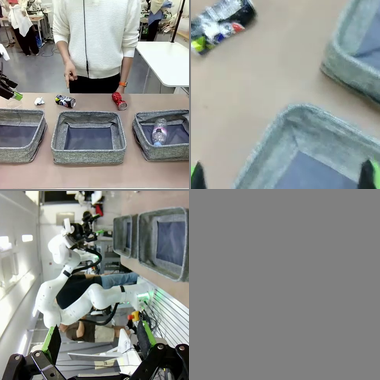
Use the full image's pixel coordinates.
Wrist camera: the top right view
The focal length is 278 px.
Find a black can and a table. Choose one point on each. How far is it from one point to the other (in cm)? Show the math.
Black can: at (218, 23), depth ≈ 39.1 cm
Table: at (271, 62), depth ≈ 39.9 cm
Gap across the image ≈ 9.6 cm
Depth gap = 39.9 - 39.1 = 0.8 cm
Straight-line distance = √(gap across the image² + depth gap²) = √(9.6² + 0.8²) = 9.6 cm
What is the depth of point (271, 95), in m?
0.385
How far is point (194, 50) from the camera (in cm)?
38.5
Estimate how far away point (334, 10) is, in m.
0.414
